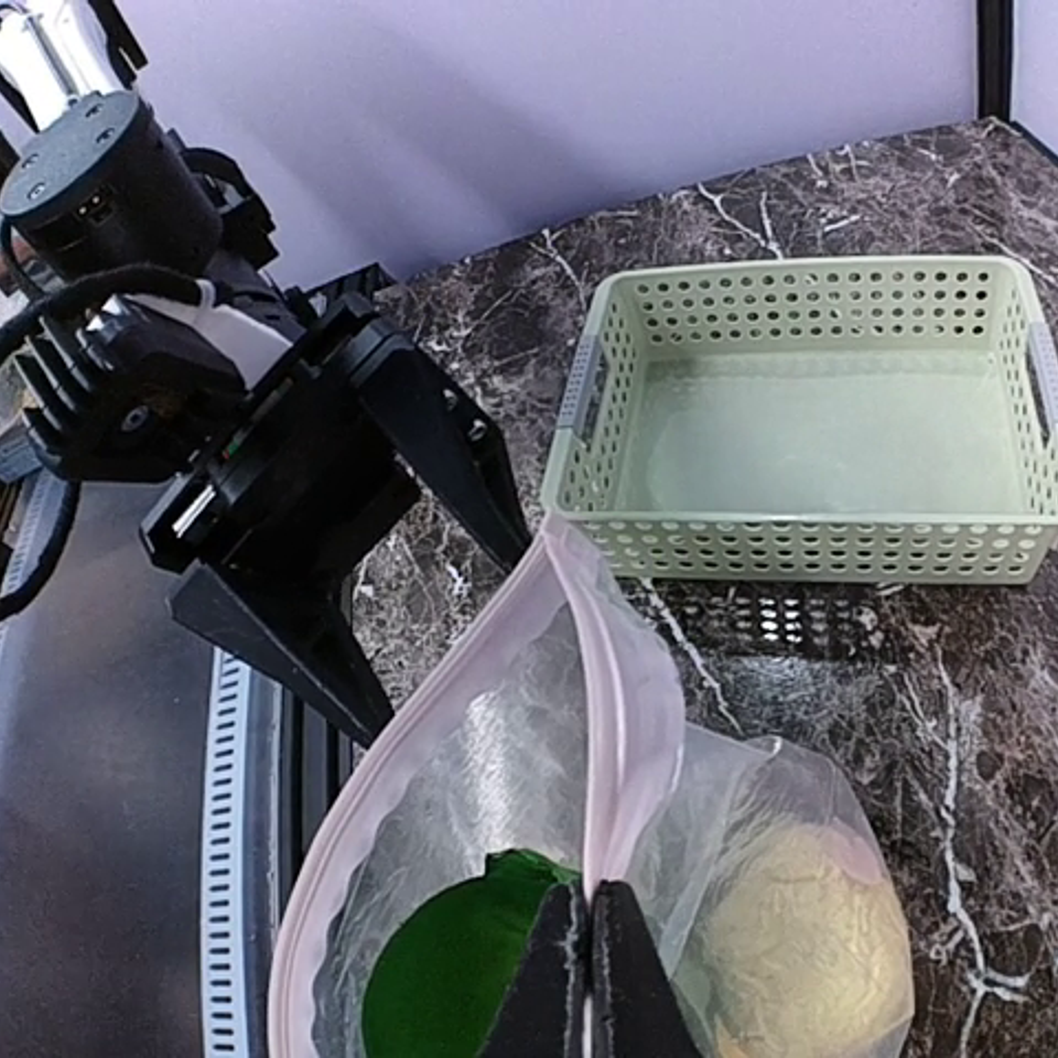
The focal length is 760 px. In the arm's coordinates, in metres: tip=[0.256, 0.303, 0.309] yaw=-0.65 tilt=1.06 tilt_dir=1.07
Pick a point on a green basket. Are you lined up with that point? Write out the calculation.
Green basket: at (829, 549)
Going straight down, the gripper lands at: (743, 959)
Offset right in the picture ≈ 0.066 m
Offset up in the picture ≈ 0.205 m
Picture right, in the arm's axes = (cos(yaw), sin(yaw)) = (cos(-0.65), sin(-0.65)) = (0.796, -0.605)
Picture up, in the arm's axes = (-sin(yaw), cos(yaw)) = (0.605, 0.796)
Move = offset right · picture right + offset up · picture up = 0.066 · (0.796, -0.605) + 0.205 · (0.605, 0.796) = (0.177, 0.123) m
New position = tip + move = (0.256, 0.303) + (0.177, 0.123) = (0.433, 0.426) m
Length of the move = √(0.177² + 0.123²) = 0.216 m
Lined up (within 0.02 m)? 0.216 ≥ 0.02, so no
